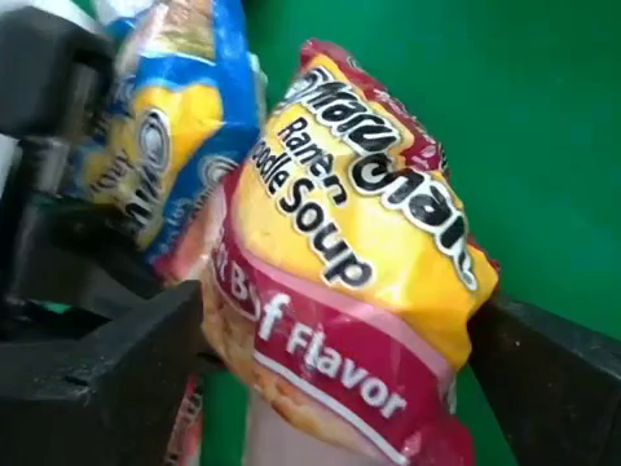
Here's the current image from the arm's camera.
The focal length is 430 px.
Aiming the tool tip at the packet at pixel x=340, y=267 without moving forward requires 0.2 cm left and 1.9 cm up.
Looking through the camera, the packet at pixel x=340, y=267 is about 8.6 cm away.
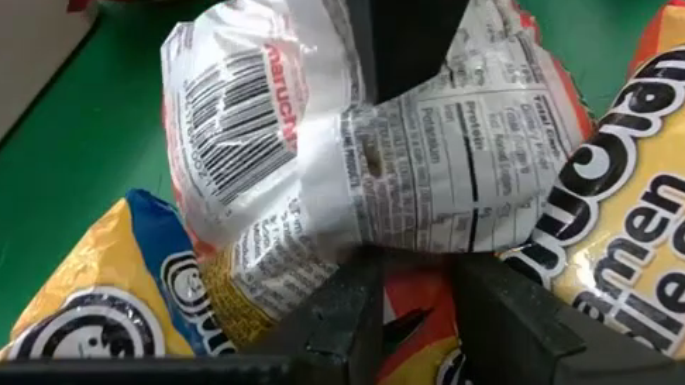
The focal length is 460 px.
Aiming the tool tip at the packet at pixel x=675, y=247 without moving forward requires 3.8 cm right and 2.1 cm up.
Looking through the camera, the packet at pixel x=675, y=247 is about 7.2 cm away.
